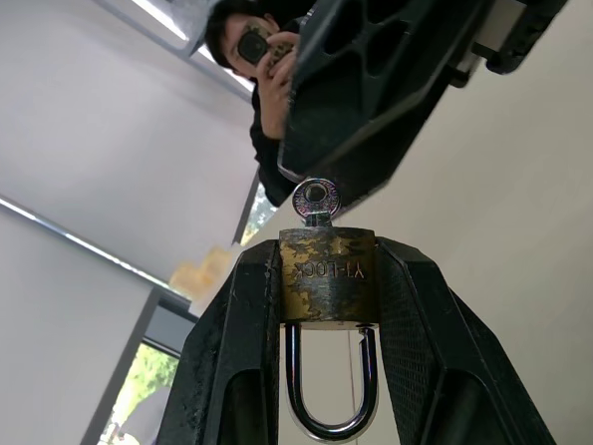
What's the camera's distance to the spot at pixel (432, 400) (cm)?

6.2

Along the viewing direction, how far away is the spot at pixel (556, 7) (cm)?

8.5

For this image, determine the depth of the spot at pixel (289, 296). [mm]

91

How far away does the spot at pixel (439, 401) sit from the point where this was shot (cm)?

6.2

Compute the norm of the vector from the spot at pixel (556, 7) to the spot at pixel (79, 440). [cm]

101.6

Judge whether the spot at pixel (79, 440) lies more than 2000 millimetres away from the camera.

no

